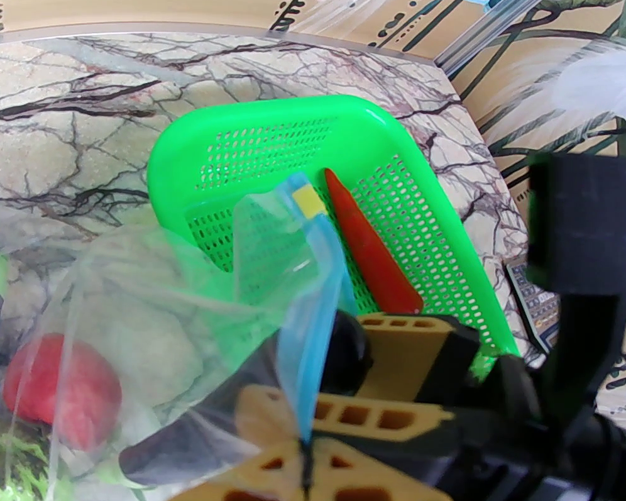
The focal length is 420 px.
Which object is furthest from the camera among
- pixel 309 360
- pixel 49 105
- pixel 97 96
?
pixel 97 96

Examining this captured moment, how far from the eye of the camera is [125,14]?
0.397 meters

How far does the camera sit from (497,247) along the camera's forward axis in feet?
1.962

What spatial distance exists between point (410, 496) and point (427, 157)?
1.864 feet

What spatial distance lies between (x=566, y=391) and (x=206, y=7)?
0.533m

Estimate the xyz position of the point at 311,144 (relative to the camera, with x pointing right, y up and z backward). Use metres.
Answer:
(-0.002, 0.100, -0.393)

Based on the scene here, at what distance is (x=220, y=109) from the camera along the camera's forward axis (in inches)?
11.38

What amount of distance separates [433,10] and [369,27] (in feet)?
0.409

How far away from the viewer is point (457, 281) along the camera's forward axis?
393 millimetres

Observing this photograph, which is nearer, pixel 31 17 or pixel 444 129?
pixel 31 17

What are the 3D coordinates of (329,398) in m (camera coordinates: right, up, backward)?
(0.005, -0.042, -0.115)

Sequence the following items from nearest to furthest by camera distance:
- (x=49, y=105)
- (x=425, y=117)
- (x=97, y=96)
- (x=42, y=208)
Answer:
(x=42, y=208) < (x=49, y=105) < (x=97, y=96) < (x=425, y=117)

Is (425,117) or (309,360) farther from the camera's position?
(425,117)

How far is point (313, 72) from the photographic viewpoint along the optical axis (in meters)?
0.520

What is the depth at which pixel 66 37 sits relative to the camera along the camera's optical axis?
13.59 inches

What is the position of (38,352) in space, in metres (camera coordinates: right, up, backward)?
(-0.171, -0.063, -0.212)

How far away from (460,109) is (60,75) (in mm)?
653

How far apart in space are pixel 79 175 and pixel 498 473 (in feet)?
1.157

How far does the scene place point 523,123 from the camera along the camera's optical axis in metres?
0.700

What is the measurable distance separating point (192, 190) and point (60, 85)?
180 mm

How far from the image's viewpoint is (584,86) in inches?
22.75

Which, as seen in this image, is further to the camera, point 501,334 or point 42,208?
point 501,334

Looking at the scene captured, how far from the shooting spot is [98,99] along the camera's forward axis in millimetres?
345
